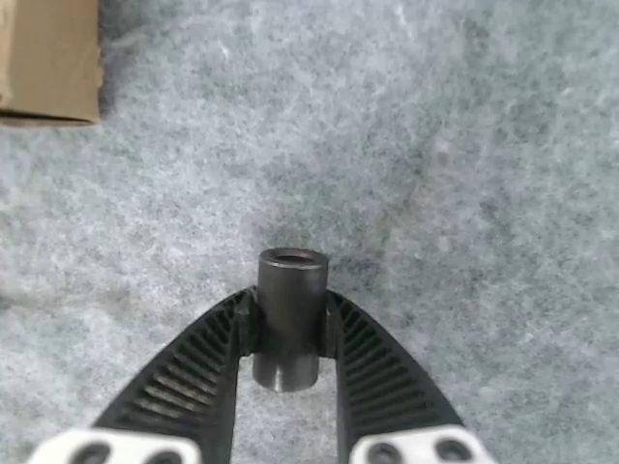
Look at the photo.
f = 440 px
Depth check: which is nearer the camera, point (x=387, y=432) or point (x=239, y=23)?
Point (x=387, y=432).
Find which of point (x=358, y=351) and point (x=276, y=207) lies farther from the camera.
Point (x=276, y=207).
Who is nearer to the camera, point (x=389, y=307) or the dark sleeve at (x=290, y=280)?
The dark sleeve at (x=290, y=280).
How far into the scene is point (x=574, y=26), counting from the camera (mm)?
116 mm.
